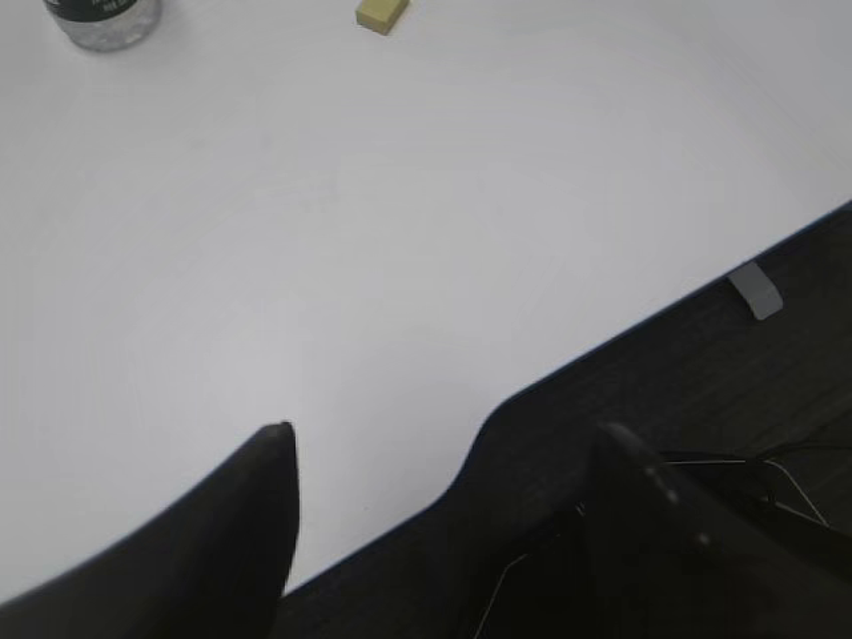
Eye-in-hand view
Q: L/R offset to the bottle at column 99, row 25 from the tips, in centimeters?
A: Left 19.1 cm.
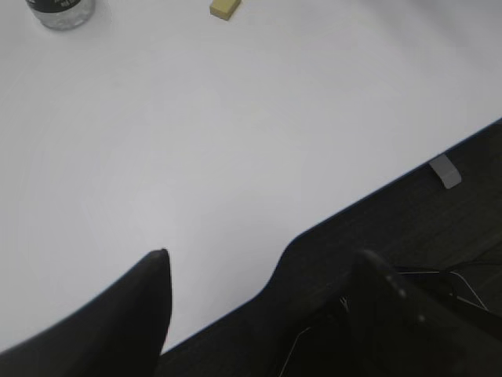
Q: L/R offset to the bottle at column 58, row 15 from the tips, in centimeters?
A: Left 19.1 cm.
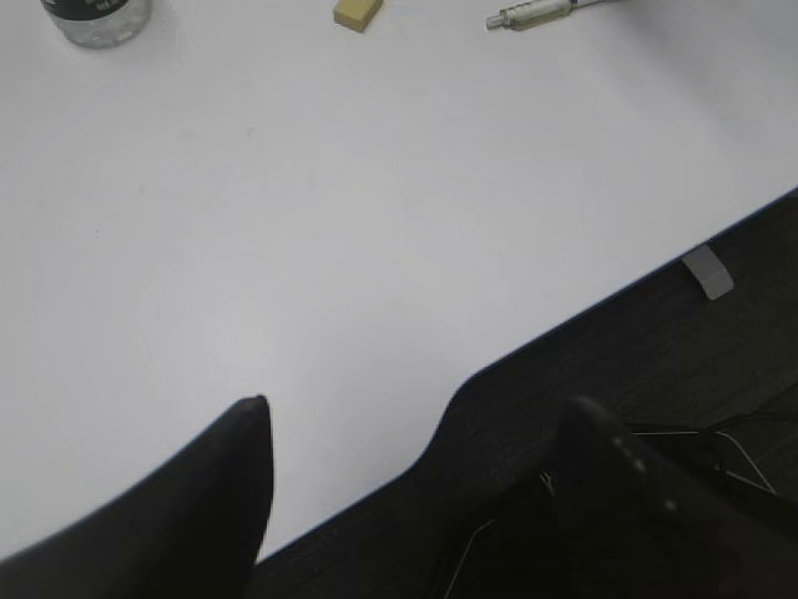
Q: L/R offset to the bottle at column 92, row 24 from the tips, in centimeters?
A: Left 19.1 cm.
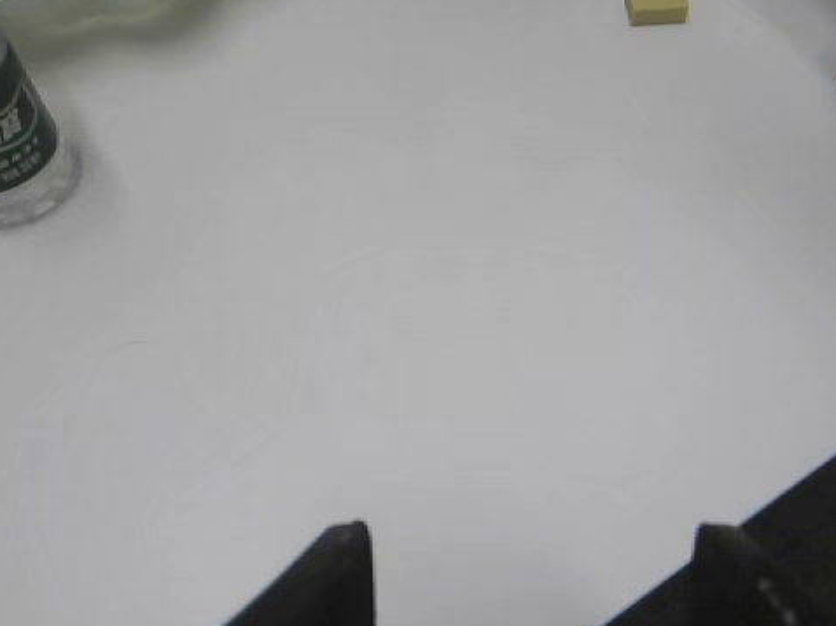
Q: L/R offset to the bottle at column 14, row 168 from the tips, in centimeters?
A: Left 21.8 cm.
